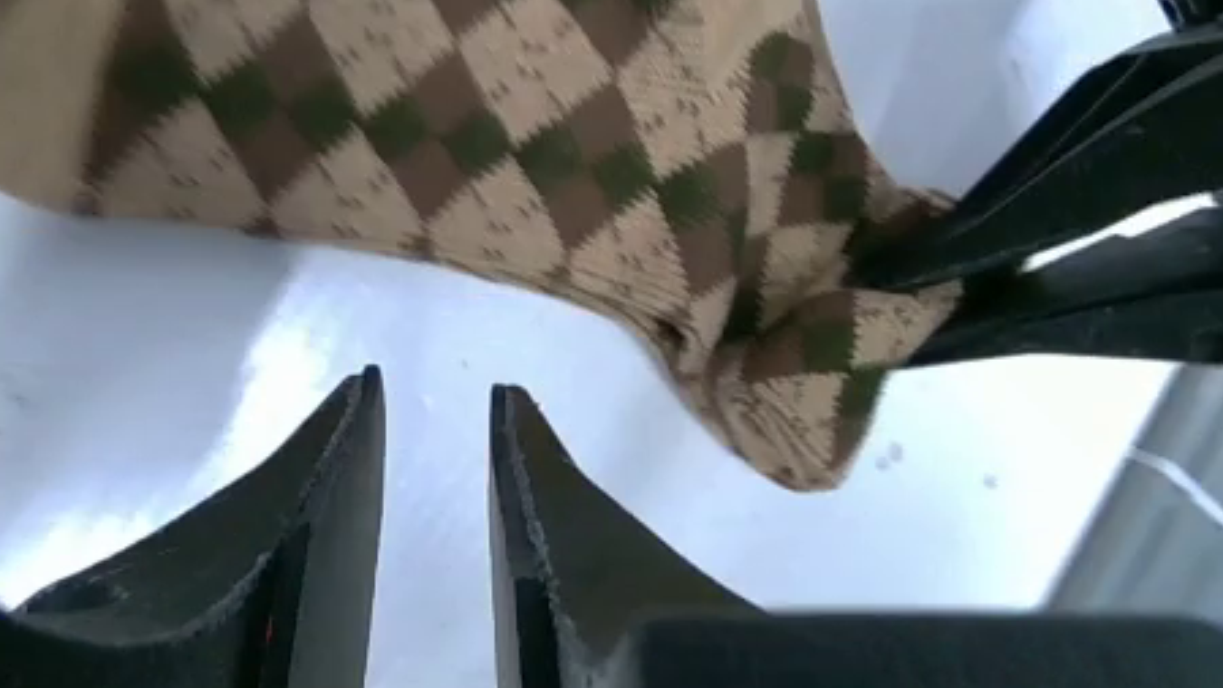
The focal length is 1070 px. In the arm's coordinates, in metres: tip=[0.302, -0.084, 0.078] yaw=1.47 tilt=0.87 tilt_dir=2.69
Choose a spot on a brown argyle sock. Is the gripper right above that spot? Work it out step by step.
Brown argyle sock: pixel (433, 121)
Where the gripper would land: (437, 405)
Offset right in the picture ≈ 0.020 m
Offset up in the picture ≈ 0.043 m
Picture right, in the arm's axes = (cos(yaw), sin(yaw)) = (cos(1.47), sin(1.47)) = (0.101, 0.995)
Picture up, in the arm's axes = (-sin(yaw), cos(yaw)) = (-0.995, 0.101)
Move = offset right * picture right + offset up * picture up = 0.020 * (0.101, 0.995) + 0.043 * (-0.995, 0.101) = (-0.041, 0.024) m
New position = tip + move = (0.302, -0.084) + (-0.041, 0.024) = (0.261, -0.060) m
Length of the move = sqrt((-0.041)^2 + 0.024^2) = 0.048 m
Lined up (within 0.02 m)? 0.048 >= 0.02, so no
